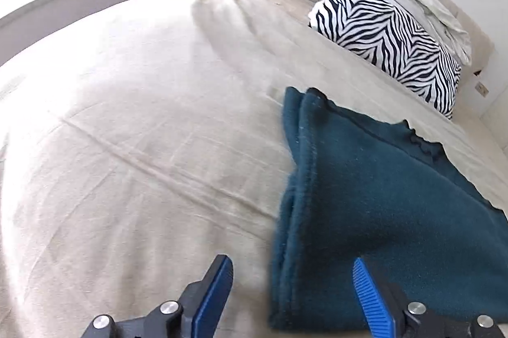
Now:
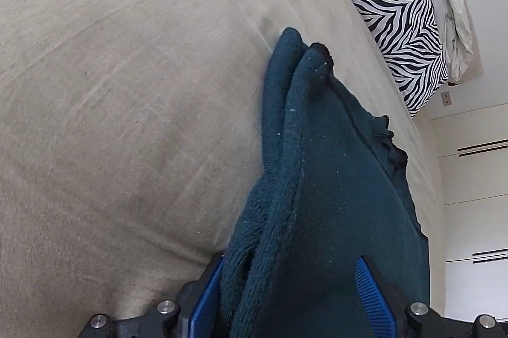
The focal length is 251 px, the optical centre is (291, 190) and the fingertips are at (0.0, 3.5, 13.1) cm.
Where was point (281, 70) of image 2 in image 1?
[290, 113]
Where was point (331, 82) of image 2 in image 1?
[333, 109]
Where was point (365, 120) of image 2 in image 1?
[383, 128]
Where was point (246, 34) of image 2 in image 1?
[261, 101]
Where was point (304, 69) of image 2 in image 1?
[304, 107]
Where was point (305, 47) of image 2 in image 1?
[302, 94]
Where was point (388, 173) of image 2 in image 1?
[426, 162]
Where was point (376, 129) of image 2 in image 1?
[397, 131]
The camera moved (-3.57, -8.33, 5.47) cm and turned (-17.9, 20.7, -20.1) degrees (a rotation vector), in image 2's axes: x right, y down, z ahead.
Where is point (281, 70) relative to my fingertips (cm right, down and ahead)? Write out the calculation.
Match in image 1: (290, 113)
Lens distortion: significant, but it mostly cancels in the depth
Without the rotation = (290, 113) rotated by (17.9, -20.7, 20.1) degrees = (238, -4)
Shift in y = -4 - 70 = -74 px
Pixels from centre = -4 - 190 = -194 px
Depth = (focal length * move down - pixels from centre * move ahead) / shift = (251 * (-8.33) - (-194) * 5.47) / (-74) = (-2090.83 - (-1061.18)) / (-74) = -1029.65 / (-74) = 13.9 cm
Right of the camera ≈ -0.6 cm
Down from the camera ≈ -7.2 cm
Offset = (right, down, depth) - fingertips = (-0.6, -7.2, 13.9) - (0.0, 3.5, 13.1) = (-0.6, -10.7, 0.8) cm
Would the fingertips close on that exact spot? no
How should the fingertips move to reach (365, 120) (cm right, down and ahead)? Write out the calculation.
Match in image 1: (383, 128)
Lens distortion: small
Without the rotation = (383, 128) rotated by (17.9, -20.7, 20.1) degrees = (324, 68)
Shift in y = 68 - 120 = -52 px
Pixels from centre = 68 - 190 = -122 px
Depth = (focal length * move down - pixels from centre * move ahead) / shift = (251 * (-8.33) - (-122) * 5.47) / (-52) = (-2090.83 - (-667.34)) / (-52) = -1423.49 / (-52) = 27.4 cm
Right of the camera ≈ 8.6 cm
Down from the camera ≈ -8.0 cm
Offset = (right, down, depth) - fingertips = (8.6, -8.0, 27.4) - (0.0, 3.5, 13.1) = (8.6, -11.5, 14.3) cm
Would the fingertips close on that exact spot? no
